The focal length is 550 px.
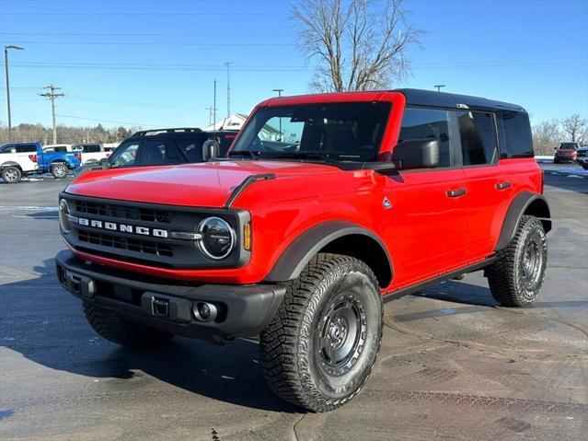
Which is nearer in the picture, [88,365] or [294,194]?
[294,194]

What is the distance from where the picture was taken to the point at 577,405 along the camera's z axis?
3480 millimetres

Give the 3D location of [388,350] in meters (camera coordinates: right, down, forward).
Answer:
(0.77, 1.06, 4.48)

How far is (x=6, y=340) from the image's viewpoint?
4.67 metres

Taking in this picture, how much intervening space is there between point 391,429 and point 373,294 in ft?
2.73

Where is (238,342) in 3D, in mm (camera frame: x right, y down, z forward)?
(-472, 1038, 4707)

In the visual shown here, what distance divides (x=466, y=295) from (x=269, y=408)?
3559 millimetres

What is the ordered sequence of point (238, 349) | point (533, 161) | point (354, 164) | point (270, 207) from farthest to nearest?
point (533, 161) → point (238, 349) → point (354, 164) → point (270, 207)

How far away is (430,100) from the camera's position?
14.8 ft

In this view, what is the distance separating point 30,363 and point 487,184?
4.04 m

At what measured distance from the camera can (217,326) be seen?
9.43 ft

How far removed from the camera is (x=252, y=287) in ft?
9.57

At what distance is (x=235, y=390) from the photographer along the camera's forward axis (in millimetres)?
3734

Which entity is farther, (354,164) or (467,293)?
(467,293)

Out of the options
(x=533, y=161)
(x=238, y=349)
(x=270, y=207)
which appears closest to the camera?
(x=270, y=207)

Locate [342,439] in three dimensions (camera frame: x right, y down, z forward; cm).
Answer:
(27, 122, 307)

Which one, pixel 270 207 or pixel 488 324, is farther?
pixel 488 324

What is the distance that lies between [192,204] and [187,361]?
182 centimetres

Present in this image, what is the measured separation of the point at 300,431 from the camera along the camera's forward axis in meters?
3.15

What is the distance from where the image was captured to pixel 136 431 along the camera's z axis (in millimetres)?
3159

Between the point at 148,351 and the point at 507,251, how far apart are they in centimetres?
350

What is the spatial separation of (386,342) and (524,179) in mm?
2325

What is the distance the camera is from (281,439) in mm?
3059
